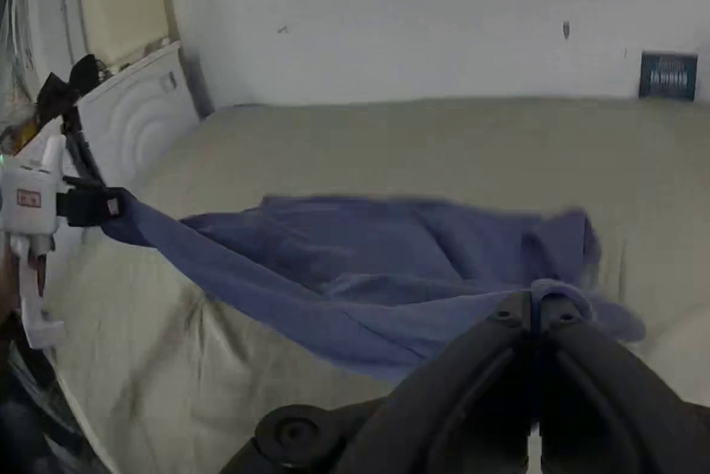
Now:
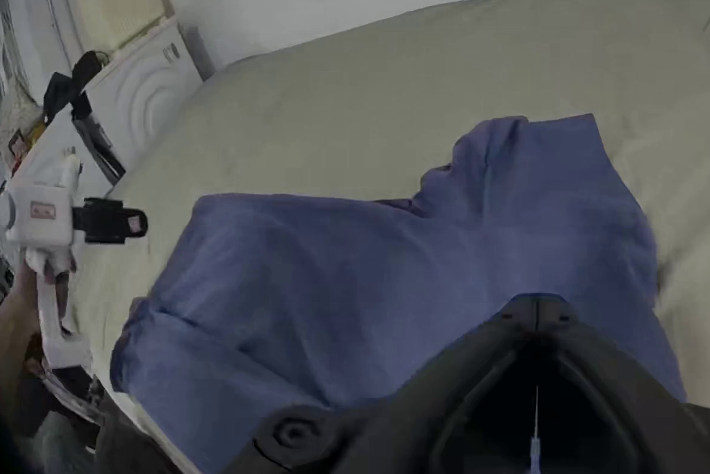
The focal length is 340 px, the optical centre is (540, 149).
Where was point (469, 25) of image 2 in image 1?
[469, 146]
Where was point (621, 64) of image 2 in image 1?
[626, 256]
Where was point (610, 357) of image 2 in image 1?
on the gripper
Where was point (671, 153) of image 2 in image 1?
hidden
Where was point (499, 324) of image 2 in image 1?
on the gripper
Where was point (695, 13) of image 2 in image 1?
out of view
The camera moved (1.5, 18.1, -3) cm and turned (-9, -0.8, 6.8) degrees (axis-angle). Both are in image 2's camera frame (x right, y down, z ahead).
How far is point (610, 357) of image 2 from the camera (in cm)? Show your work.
Match in image 1: it moves with the camera, so can't triangulate
Depth by eye ≈ 7.0 cm
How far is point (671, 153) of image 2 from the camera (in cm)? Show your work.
Match in image 1: hidden, so can't triangulate
Depth by eye ≈ 32.4 cm
